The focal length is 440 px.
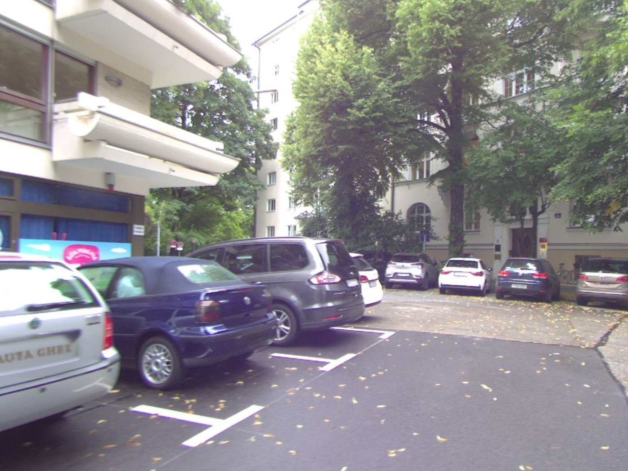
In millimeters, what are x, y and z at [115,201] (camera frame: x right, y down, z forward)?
(-4838, -786, 11051)

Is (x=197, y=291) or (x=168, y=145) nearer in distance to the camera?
(x=197, y=291)

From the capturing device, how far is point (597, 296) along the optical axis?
13.4 metres

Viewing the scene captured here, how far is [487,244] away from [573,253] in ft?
16.6

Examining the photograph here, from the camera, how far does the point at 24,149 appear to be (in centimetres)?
886

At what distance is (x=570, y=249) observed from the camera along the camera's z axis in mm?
23071

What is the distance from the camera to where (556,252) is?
2368cm

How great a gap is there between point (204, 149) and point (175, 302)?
22.0ft

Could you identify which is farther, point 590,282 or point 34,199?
point 590,282

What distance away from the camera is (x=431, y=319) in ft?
31.7

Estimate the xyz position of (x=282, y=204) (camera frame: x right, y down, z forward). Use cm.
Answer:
(-315, -302, 4531)

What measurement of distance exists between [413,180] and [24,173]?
88.8ft

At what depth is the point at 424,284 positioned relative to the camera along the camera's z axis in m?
18.9

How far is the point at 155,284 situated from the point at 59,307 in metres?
1.89

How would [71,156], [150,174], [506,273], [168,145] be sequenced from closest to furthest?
[71,156] → [168,145] → [150,174] → [506,273]

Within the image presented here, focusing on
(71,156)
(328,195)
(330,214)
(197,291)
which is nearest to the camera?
(197,291)

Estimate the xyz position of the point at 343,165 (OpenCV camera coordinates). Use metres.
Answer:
(1.67, -3.79, 25.04)

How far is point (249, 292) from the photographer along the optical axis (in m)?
5.56

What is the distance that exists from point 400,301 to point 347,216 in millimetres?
14389

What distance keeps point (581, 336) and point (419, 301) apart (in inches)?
216

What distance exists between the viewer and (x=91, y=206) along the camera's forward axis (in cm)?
1037

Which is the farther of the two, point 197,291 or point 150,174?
point 150,174

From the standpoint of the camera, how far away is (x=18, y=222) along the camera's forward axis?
8963 millimetres
